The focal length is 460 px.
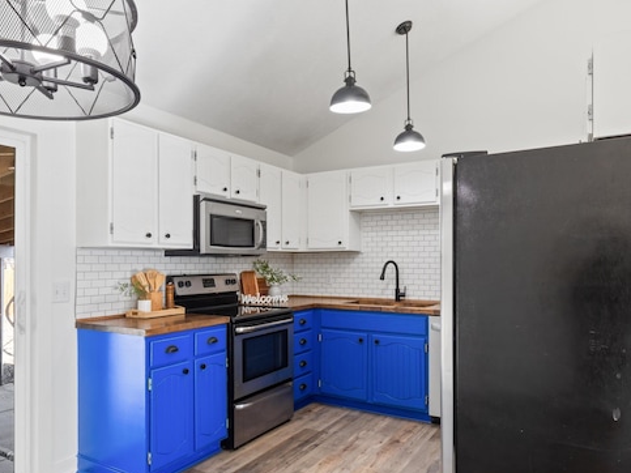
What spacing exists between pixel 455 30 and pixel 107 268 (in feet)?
11.2

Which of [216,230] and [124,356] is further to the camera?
[216,230]

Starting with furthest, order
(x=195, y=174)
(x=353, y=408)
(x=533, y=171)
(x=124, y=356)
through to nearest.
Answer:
(x=353, y=408), (x=195, y=174), (x=124, y=356), (x=533, y=171)

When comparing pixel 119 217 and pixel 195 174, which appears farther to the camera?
pixel 195 174

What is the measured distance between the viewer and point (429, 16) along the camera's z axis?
3.73m

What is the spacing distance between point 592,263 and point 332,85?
10.1 ft

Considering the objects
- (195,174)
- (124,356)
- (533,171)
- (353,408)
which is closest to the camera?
(533,171)

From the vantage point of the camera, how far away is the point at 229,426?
10.3 feet

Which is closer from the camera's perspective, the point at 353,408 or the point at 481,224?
the point at 481,224

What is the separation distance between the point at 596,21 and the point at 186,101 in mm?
3320

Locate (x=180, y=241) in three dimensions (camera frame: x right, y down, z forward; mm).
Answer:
(-968, 34, 3289)

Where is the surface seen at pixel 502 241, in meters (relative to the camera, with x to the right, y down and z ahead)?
(0.69, 0.02, 1.74)

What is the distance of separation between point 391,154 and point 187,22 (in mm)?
2438

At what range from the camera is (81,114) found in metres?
1.58

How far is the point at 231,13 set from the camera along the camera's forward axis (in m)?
2.96

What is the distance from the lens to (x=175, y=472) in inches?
110

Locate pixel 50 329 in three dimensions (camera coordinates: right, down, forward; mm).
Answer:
(-1613, 568, 2740)

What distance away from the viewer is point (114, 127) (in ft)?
9.34

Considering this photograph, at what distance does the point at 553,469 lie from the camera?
1.63 meters

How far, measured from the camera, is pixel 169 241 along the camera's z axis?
10.5 ft

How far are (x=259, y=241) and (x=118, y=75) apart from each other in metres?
2.86

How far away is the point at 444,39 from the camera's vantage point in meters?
4.14

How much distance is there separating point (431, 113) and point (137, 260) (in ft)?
9.86
